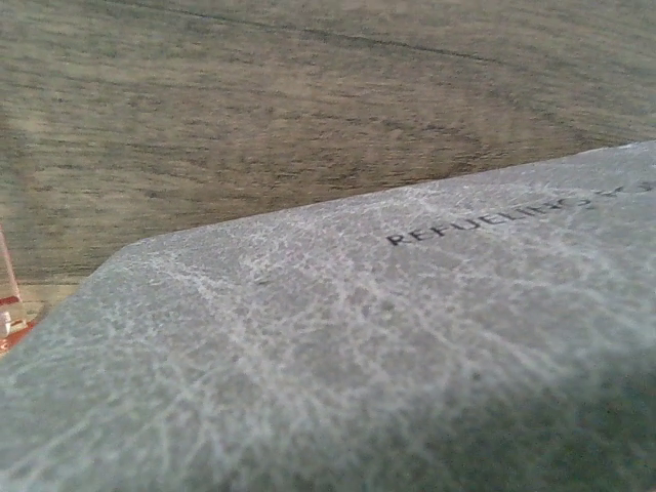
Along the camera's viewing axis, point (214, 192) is 4.1 inches out.
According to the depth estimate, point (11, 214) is 3.9 inches from the camera.
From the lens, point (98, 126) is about 3.9 inches away.
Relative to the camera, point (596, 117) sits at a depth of 4.5 inches.
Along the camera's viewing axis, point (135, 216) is 4.1 inches out.
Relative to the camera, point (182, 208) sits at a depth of 4.1 inches.
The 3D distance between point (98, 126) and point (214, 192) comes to 1.2 inches.
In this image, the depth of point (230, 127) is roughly 4.0 inches.
